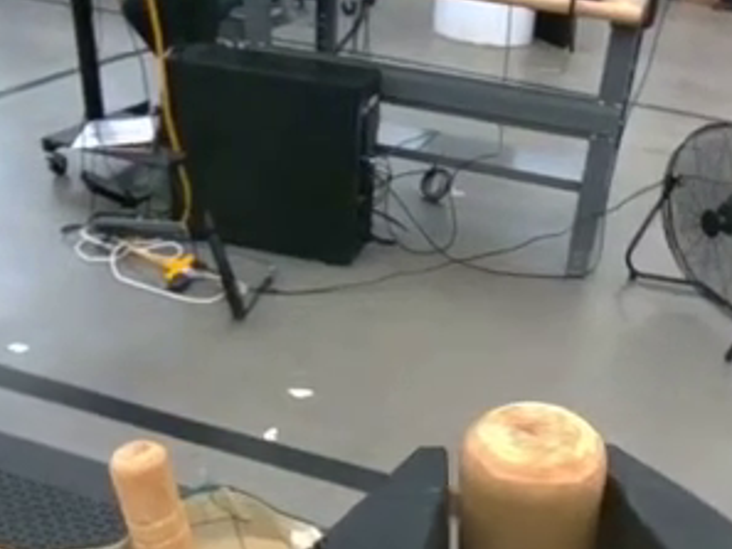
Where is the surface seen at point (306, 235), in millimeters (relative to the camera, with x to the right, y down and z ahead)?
(-176, -117, 2532)

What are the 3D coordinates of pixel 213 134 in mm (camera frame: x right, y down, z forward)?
(-439, -405, 2434)

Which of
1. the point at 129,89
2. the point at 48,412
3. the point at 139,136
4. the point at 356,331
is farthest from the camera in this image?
the point at 129,89

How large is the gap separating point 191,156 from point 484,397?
1.166 metres

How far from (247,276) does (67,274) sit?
518mm

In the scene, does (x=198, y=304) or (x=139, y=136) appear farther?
(x=139, y=136)

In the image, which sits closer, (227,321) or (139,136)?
(227,321)

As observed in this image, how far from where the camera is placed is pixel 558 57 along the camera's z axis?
4799mm

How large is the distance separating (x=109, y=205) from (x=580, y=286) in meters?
1.617

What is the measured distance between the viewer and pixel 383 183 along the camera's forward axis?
9.084ft

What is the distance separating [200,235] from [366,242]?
52.9 cm

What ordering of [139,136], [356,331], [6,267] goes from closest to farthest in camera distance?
[356,331] < [6,267] < [139,136]

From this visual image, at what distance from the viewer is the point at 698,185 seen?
231.5 cm

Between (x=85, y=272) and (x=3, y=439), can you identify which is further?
(x=85, y=272)

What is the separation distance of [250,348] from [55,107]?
2.121m

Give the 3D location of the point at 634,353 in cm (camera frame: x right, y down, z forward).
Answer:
(76.7, 22.5, 219.9)

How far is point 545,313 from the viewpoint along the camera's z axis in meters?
2.369

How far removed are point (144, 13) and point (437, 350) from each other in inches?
51.27

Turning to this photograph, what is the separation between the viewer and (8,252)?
2.543 meters

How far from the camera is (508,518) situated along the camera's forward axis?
0.086 m

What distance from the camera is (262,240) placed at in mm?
2570

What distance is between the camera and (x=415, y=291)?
2.428 meters

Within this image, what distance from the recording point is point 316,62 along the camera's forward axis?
96.31 inches
